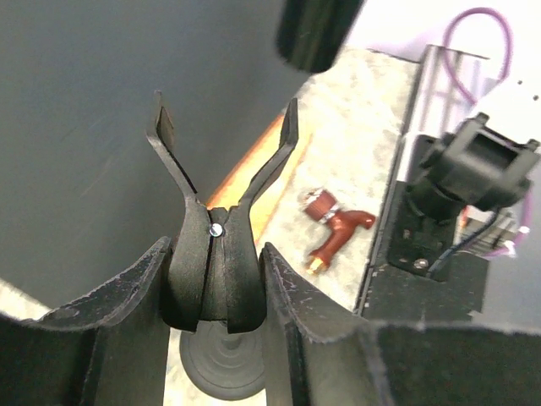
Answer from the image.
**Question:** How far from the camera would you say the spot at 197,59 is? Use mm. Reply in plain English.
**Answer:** The range from the camera to the spot at 197,59 is 367 mm.

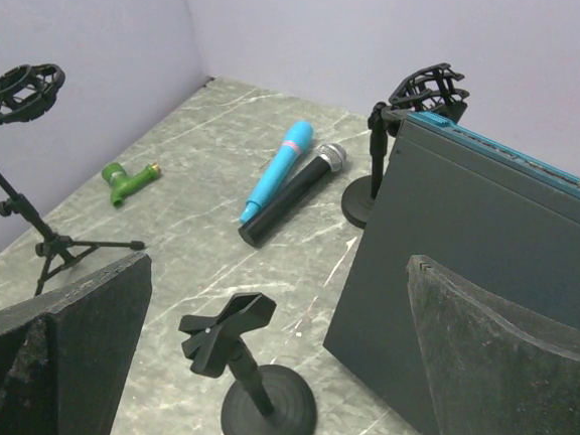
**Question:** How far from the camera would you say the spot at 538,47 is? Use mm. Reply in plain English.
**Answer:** The range from the camera to the spot at 538,47 is 597 mm.

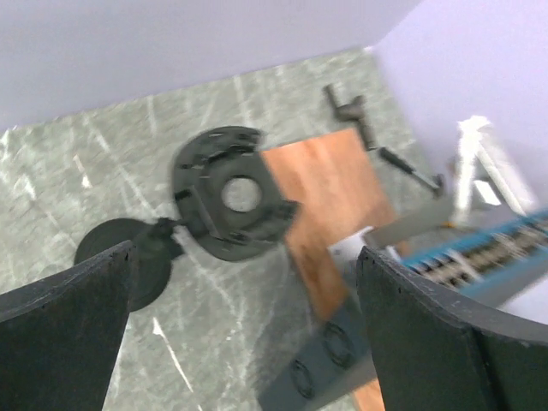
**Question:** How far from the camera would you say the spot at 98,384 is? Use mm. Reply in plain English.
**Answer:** The range from the camera to the spot at 98,384 is 112 mm.

